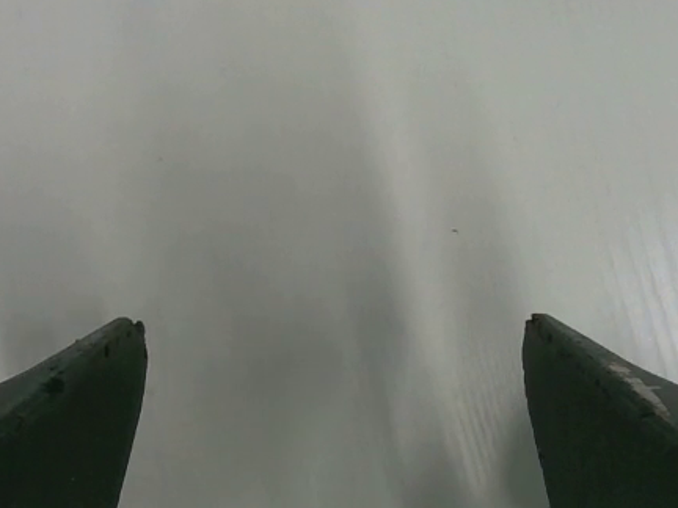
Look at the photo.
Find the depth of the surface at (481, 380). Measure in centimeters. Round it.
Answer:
19cm
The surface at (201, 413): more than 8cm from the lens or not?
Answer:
yes
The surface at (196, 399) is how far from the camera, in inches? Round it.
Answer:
7in
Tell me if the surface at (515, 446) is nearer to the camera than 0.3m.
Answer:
yes
